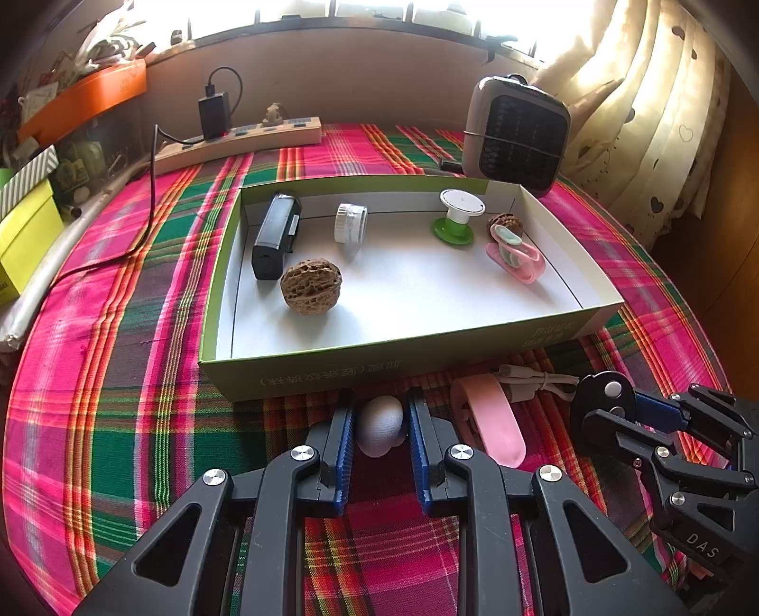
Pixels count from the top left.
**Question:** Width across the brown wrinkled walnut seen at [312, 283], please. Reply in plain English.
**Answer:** Around 3.0 centimetres across.

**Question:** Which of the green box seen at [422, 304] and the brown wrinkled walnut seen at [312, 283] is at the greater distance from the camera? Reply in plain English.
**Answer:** Farther: the green box

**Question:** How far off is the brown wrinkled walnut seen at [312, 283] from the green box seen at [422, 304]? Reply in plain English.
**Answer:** Best guess: 6.6 centimetres.

